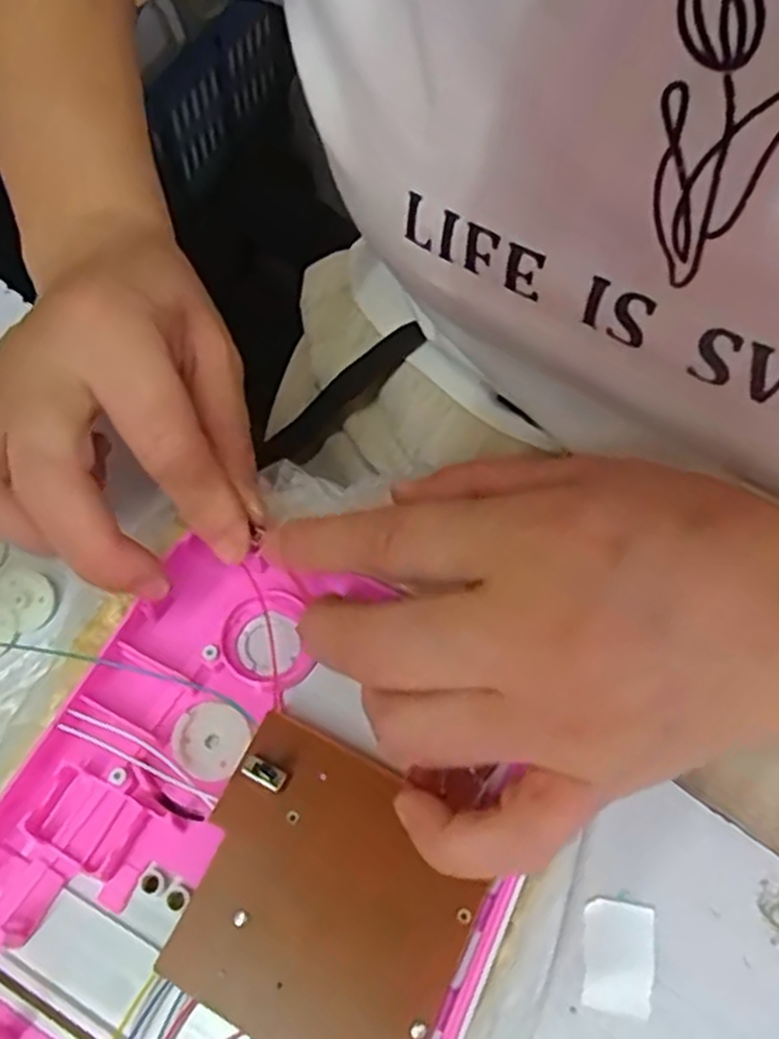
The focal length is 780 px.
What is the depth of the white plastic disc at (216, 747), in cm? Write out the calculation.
Opposite edges: (211, 700), (211, 783)
Physical size ≈ 2.5 cm
Size in the image = 783 − 700 = 83 px
Depth = focal length × physical size / size in the image = 780 × 2.5 / 83 = 23.5 cm
